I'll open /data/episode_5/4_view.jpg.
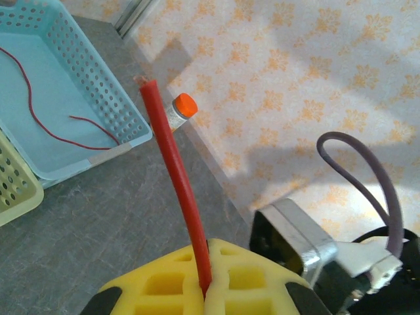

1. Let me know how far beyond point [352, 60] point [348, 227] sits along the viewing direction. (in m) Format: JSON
{"estimate_m": 0.104}
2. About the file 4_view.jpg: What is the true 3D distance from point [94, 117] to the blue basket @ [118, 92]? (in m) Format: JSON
{"estimate_m": 0.072}
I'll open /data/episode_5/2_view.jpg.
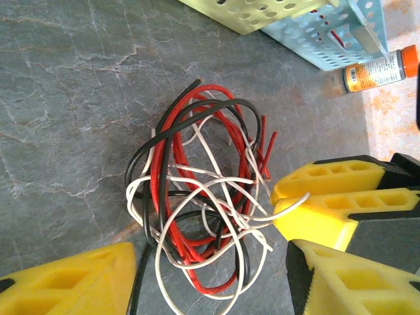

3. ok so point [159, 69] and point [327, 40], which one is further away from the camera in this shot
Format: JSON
{"estimate": "point [327, 40]"}
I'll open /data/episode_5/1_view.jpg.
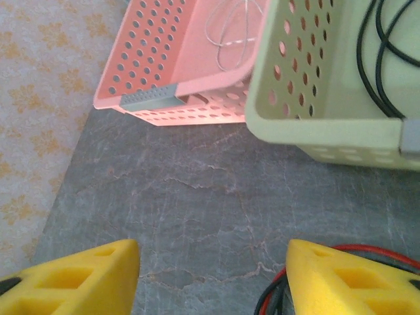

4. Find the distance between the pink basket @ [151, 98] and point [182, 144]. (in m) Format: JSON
{"estimate_m": 0.098}
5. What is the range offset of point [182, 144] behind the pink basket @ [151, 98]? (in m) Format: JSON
{"estimate_m": 0.093}
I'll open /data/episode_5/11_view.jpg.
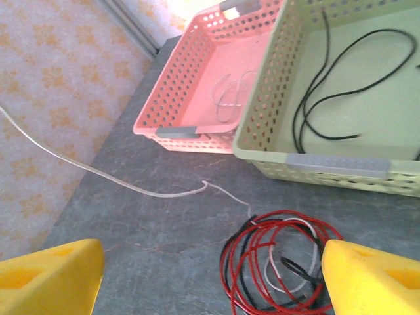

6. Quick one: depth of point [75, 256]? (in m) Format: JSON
{"estimate_m": 0.076}
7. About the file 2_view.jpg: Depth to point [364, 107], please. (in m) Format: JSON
{"estimate_m": 0.579}
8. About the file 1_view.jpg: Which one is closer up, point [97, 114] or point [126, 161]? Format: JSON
{"estimate": "point [126, 161]"}
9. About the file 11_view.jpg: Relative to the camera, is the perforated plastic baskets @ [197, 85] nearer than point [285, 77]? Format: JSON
{"estimate": false}
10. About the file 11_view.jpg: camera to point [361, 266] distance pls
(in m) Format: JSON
{"estimate_m": 0.071}
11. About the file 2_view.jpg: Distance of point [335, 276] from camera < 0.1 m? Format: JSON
{"estimate": true}
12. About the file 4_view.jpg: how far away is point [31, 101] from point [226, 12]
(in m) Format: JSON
{"estimate_m": 0.465}
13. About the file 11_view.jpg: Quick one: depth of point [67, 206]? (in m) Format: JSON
{"estimate_m": 0.576}
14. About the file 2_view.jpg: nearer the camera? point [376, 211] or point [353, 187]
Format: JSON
{"estimate": "point [376, 211]"}
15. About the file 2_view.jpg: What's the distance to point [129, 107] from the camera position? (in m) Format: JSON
{"estimate_m": 0.146}
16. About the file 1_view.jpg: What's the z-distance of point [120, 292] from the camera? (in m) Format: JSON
{"estimate_m": 0.076}
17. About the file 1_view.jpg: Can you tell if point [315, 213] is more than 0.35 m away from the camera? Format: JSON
{"estimate": false}
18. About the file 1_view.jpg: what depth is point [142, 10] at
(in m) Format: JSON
{"estimate_m": 0.309}
